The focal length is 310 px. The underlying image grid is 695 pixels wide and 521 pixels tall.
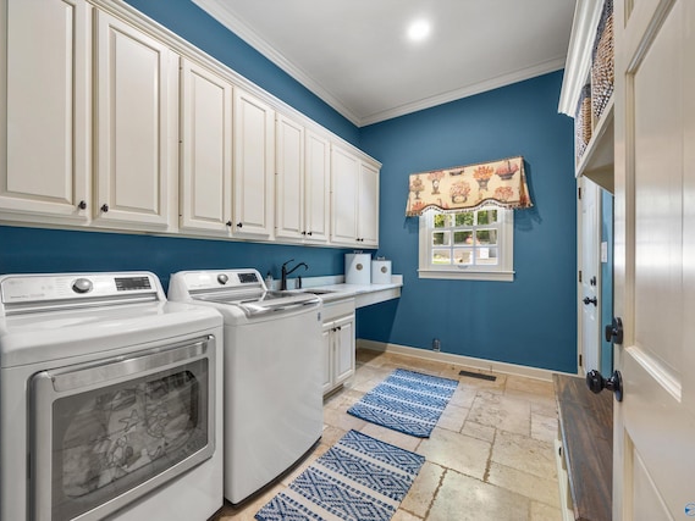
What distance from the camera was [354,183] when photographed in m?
3.56

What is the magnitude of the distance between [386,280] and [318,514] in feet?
8.60

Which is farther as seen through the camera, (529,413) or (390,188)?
(390,188)

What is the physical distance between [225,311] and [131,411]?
538mm

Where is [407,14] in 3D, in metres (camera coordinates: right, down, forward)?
(0.47, -1.94, 2.44)

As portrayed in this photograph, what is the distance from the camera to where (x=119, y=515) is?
1095 mm

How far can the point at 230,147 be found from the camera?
212 centimetres

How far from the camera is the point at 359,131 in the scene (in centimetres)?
430

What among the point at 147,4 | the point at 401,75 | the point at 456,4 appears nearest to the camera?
the point at 147,4

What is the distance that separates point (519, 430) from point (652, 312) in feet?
6.76

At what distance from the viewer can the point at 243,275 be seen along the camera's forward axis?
2.34 metres

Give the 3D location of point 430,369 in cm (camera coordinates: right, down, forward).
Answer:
(92, 120, 344)

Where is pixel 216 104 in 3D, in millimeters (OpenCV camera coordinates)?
(-867, -1035, 2036)

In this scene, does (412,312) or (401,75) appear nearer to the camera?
(401,75)

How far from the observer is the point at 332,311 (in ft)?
8.43

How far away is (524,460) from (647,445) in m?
1.62

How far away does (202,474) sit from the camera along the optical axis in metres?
1.36

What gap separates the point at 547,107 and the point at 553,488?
319 cm

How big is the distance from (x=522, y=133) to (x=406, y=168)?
4.19ft

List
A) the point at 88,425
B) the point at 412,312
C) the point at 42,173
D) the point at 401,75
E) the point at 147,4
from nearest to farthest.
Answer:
1. the point at 88,425
2. the point at 42,173
3. the point at 147,4
4. the point at 401,75
5. the point at 412,312

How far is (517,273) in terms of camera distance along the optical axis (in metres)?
3.25

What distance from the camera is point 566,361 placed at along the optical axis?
9.86 ft

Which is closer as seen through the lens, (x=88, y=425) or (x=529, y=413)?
(x=88, y=425)
